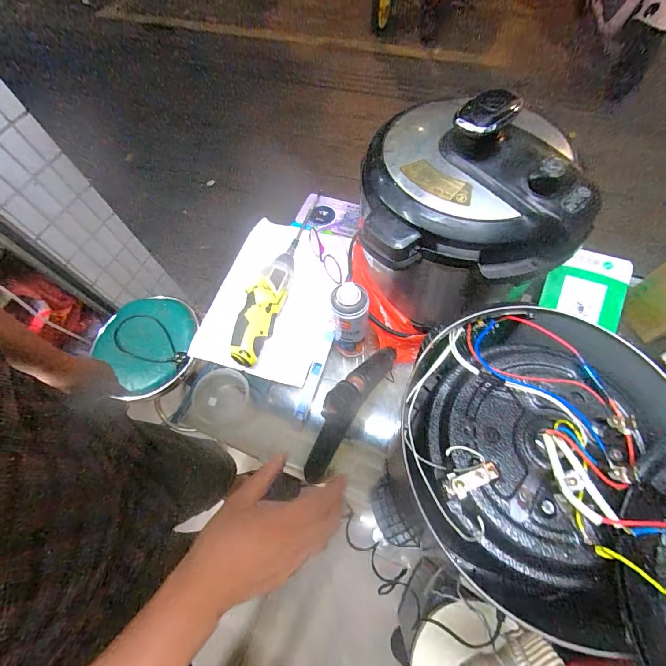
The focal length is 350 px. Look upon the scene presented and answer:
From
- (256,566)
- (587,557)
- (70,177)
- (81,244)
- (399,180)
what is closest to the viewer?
(587,557)

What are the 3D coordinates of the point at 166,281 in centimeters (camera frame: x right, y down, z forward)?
(-65.4, -20.6, 140.7)

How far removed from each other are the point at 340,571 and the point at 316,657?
24.2 cm

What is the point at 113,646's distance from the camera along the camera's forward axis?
301mm

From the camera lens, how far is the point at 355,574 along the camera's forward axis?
1.314m

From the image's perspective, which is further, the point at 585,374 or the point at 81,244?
the point at 81,244

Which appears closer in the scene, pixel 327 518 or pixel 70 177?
pixel 327 518

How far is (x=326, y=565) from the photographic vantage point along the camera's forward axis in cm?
136.7

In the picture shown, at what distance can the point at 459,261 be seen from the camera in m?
0.384

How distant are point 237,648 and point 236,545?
1.303 m

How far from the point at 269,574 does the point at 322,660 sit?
1.184 metres

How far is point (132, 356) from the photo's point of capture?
39.61 inches

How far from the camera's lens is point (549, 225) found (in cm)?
35.0

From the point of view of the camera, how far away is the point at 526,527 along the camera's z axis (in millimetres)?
284

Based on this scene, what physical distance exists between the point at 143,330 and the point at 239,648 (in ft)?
3.761

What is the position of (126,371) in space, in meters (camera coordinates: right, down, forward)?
(-0.561, 0.102, 0.986)

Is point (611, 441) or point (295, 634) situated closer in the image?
point (611, 441)

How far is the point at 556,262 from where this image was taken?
0.379 m

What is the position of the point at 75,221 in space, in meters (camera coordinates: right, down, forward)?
(-0.717, -0.315, 0.999)

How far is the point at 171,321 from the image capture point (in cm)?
103.3

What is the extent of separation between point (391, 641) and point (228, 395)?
1.122 m

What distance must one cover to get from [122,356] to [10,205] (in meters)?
0.435

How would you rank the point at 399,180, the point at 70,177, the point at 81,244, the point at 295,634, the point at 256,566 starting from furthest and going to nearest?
the point at 295,634, the point at 81,244, the point at 70,177, the point at 399,180, the point at 256,566
